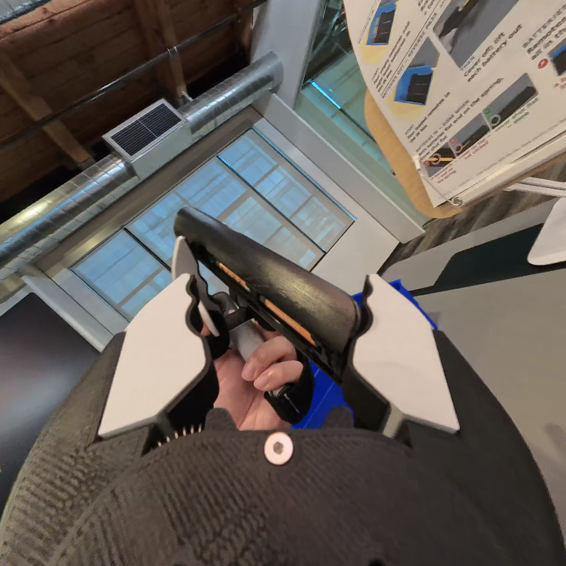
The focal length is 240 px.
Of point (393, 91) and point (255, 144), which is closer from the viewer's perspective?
point (393, 91)

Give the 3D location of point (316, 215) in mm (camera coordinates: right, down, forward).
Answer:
(474, -967, 3393)

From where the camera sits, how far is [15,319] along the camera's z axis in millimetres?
1161

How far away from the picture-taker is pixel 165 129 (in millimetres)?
2207

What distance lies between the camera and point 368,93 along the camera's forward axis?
37.1 centimetres

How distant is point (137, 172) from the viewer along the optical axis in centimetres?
223.9

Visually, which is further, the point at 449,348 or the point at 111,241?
the point at 111,241

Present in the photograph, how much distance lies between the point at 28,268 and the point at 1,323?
1656mm

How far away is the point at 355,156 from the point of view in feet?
10.74

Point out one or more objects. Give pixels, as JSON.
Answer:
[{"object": "blue bin", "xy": [321, 398]}]

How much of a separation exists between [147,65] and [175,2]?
35.38 inches

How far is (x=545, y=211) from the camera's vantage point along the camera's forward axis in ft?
1.25

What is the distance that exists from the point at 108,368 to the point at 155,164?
2.83 meters

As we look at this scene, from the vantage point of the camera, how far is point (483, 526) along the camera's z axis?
0.132ft

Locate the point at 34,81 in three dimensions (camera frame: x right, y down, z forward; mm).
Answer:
(-1941, -1576, 1858)

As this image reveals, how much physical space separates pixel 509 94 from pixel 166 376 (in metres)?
0.38

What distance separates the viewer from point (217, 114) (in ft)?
8.43
